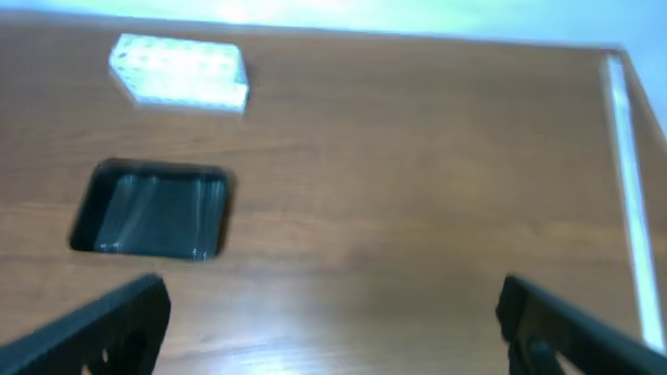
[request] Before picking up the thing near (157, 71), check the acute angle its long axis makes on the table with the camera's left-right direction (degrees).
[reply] 3
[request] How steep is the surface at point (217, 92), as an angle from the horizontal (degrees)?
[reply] 83
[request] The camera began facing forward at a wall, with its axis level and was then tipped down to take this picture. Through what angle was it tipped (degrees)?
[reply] 65
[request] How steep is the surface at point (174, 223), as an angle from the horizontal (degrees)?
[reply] 1
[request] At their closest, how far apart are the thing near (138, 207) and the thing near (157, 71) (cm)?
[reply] 11.2
